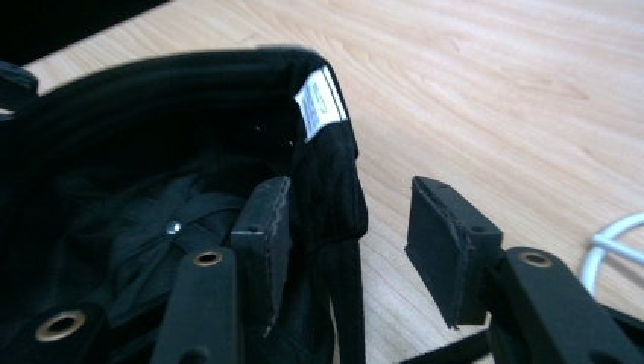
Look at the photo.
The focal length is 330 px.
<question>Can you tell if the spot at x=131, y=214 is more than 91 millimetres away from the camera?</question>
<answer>yes</answer>
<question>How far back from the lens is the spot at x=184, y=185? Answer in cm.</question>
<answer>17.6 centimetres</answer>
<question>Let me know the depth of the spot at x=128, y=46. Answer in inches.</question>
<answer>12.8 inches</answer>
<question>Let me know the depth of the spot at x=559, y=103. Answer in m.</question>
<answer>0.221 metres</answer>
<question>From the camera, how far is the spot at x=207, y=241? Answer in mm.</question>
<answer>129 millimetres</answer>
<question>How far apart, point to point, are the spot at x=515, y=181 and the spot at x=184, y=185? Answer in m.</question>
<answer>0.184 metres</answer>
